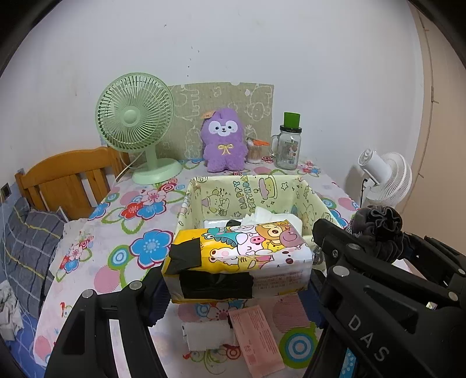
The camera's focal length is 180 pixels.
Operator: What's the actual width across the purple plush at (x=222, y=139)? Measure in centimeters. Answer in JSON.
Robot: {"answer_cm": 13.3}
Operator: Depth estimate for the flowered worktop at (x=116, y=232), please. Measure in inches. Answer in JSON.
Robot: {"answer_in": 12.3}
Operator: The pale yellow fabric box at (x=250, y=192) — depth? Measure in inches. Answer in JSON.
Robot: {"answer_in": 12.1}
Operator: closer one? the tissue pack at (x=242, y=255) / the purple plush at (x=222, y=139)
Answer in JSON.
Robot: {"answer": "tissue pack"}
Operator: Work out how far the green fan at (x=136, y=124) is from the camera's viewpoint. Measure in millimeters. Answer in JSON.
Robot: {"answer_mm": 354}
